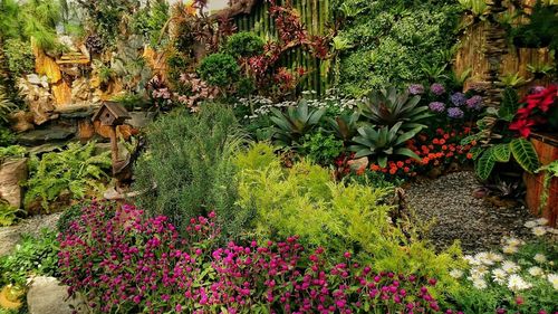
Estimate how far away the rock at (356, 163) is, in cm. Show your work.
Opposite edges: (348, 165), (368, 161)
Real span ~ 27.0 cm
Apparent span = sqrt((368 - 348)**2 + (165 - 161)**2) = 20 px
Focal length ~ 440 px
Depth = focal length * real span / apparent span = 440 * 27.0 / 20 = 594.0 cm
